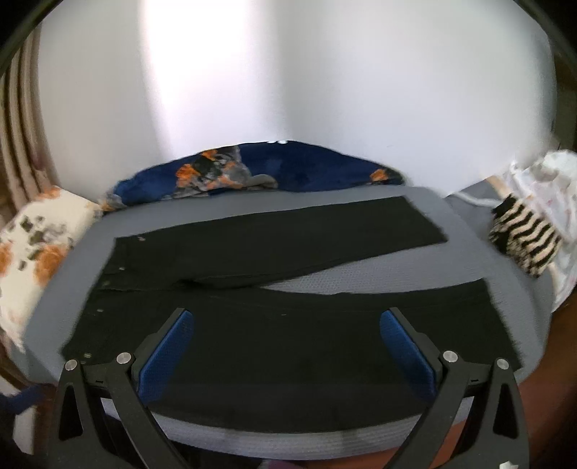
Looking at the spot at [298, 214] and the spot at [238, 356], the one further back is the spot at [298, 214].
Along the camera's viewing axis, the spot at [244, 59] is 45 centimeters out.
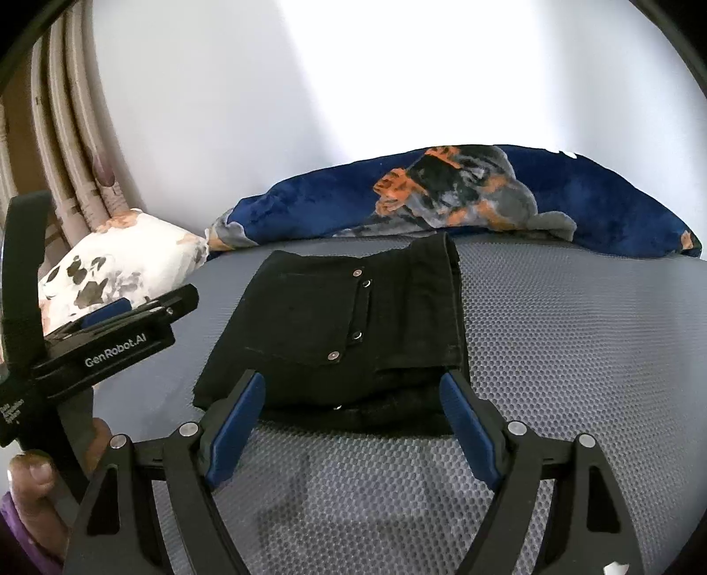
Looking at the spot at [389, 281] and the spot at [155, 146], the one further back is the spot at [155, 146].
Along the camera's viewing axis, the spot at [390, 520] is 14 centimeters out.
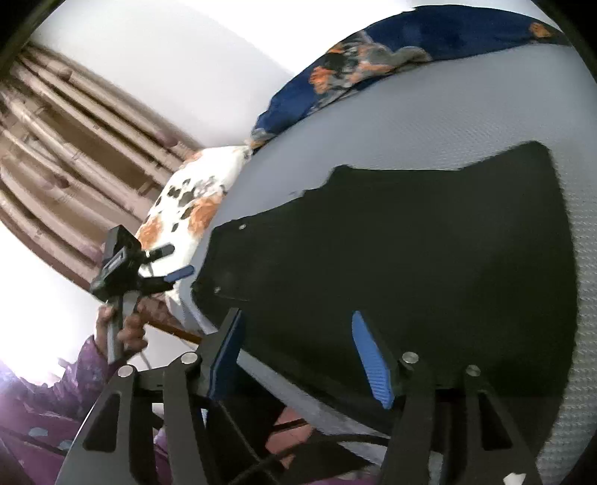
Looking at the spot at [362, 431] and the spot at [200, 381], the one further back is the spot at [362, 431].
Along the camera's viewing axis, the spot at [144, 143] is 89 centimeters out.
